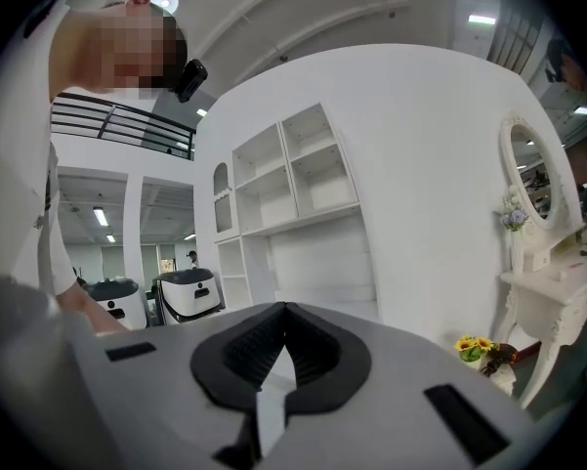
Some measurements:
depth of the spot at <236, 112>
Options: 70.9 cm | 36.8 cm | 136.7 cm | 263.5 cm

136.7 cm

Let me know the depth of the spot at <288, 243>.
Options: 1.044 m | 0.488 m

1.044 m

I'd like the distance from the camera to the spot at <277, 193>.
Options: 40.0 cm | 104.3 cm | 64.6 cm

104.3 cm

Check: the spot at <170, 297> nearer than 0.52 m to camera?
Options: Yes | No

No

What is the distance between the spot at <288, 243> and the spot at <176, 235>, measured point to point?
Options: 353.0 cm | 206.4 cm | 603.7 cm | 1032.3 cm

603.7 cm

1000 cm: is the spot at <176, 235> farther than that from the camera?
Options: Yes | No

No

